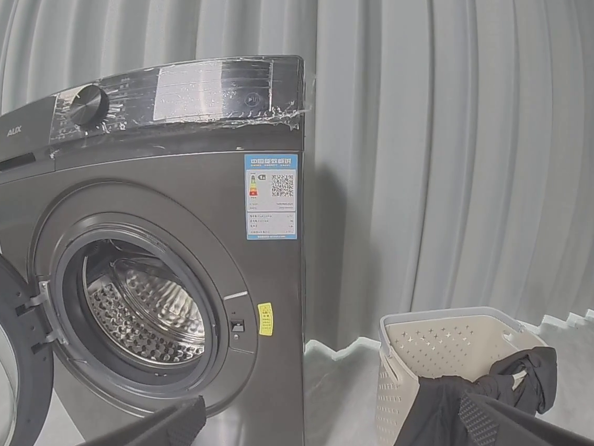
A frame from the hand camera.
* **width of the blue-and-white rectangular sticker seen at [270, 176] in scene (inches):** 2.6
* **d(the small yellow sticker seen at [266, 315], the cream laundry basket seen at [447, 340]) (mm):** 568
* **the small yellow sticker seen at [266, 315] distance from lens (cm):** 39.1
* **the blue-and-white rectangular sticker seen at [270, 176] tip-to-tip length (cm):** 11.0
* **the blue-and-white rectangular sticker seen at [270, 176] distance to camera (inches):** 13.0
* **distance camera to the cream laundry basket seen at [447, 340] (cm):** 72.4
